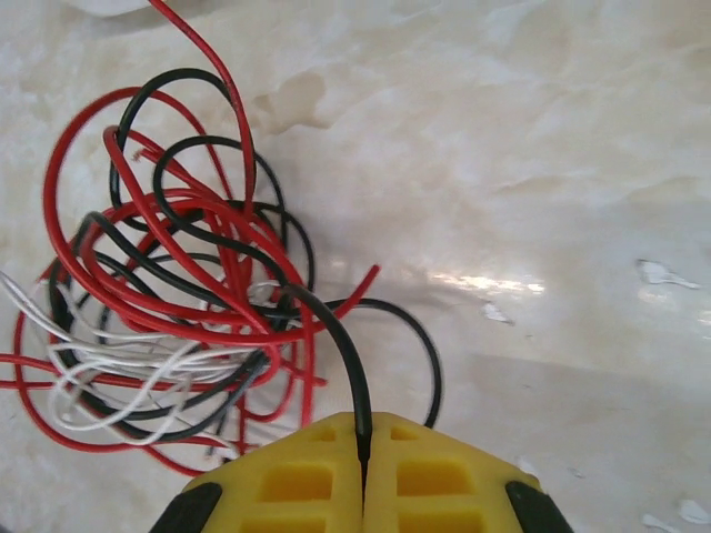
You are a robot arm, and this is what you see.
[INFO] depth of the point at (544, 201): 15.1 cm
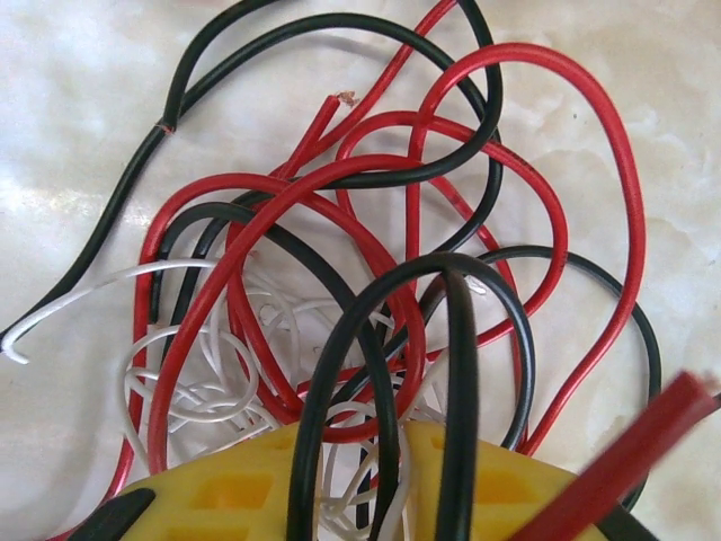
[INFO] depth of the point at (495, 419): 13.4 cm
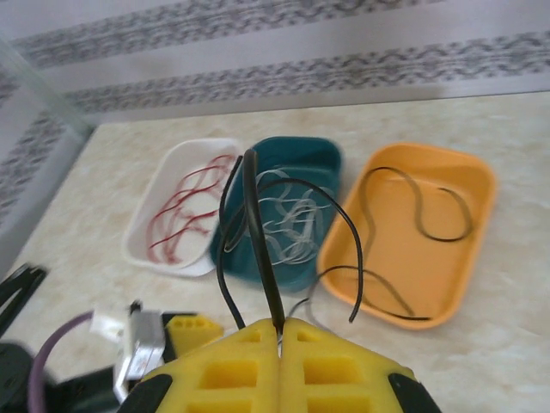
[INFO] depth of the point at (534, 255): 41.4 cm
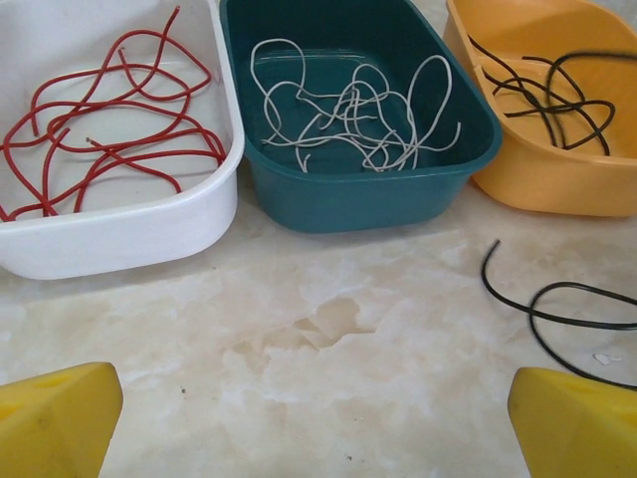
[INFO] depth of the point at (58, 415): 7.4 cm
